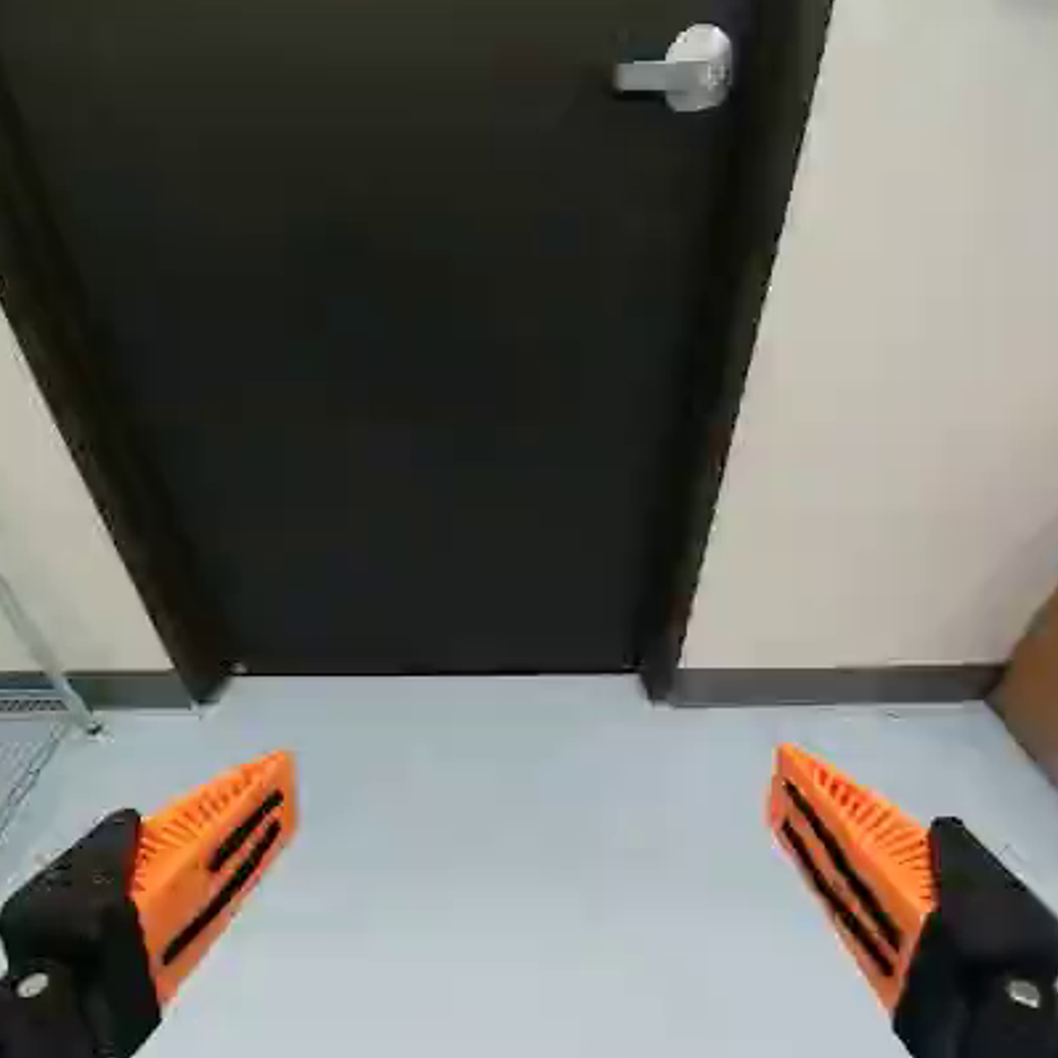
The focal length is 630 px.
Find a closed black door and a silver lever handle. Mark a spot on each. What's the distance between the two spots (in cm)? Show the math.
Closed black door: pixel (367, 356), depth ~ 94.6 cm
Silver lever handle: pixel (682, 70), depth ~ 69.1 cm
Gap in the image plane ~ 46.2 cm
Depth gap = 94.6 - 69.1 = 25.5 cm
Total distance = sqrt(gap in the image plane**2 + depth gap**2) = sqrt(46.2**2 + 25.5**2) = 52.8 cm
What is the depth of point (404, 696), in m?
1.33
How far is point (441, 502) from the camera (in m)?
1.11
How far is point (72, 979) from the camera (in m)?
0.10
